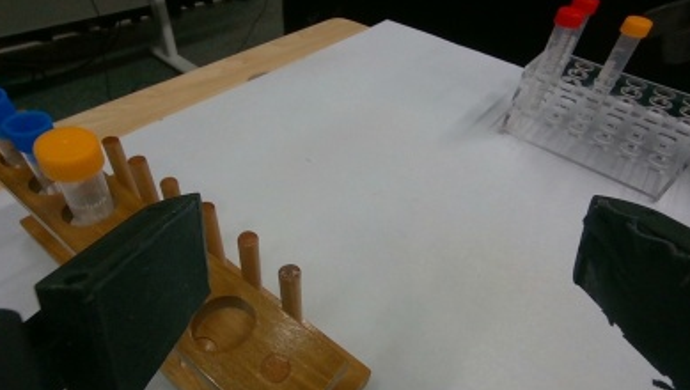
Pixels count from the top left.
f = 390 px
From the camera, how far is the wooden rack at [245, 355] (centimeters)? 13.4 centimeters.
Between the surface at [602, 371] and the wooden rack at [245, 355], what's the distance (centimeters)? 21.4 centimeters.
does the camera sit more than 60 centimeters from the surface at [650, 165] No.
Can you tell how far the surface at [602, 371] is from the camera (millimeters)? 224 millimeters.
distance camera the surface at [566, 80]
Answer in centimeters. 34.8 centimeters.
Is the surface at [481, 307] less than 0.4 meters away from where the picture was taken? Yes.
